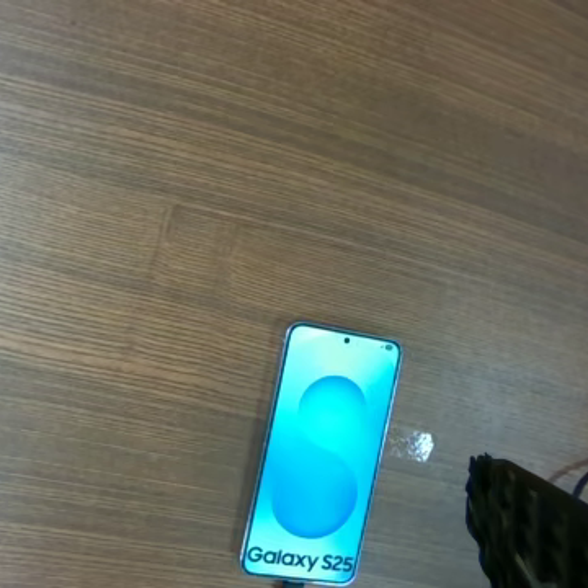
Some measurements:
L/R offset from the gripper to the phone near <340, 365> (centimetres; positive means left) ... -6
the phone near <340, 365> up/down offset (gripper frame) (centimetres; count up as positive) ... -10
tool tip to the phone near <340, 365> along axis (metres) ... 0.18
